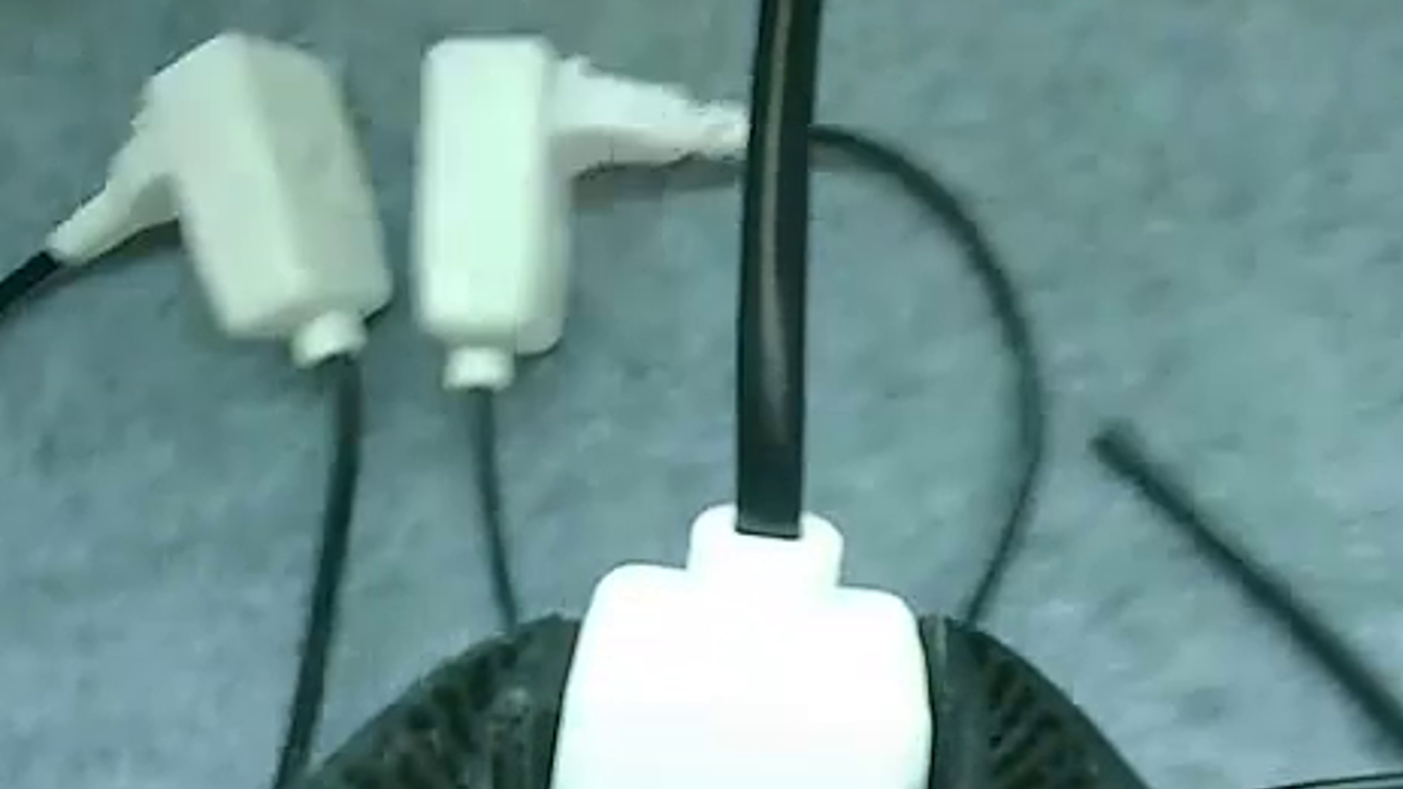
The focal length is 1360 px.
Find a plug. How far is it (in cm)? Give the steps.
Location: (243, 155)
Endpoints: (206, 297), (314, 58)
Size in the image = √((314 - 206)² + (297 - 58)²) = 262 px
Actual size ≈ 4.9 cm
Depth = focal length × actual size / size in the image = 1360 × 4.9 / 262 = 25.4 cm
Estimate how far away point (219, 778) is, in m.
0.27
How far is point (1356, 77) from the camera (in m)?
0.23
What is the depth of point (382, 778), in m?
0.10
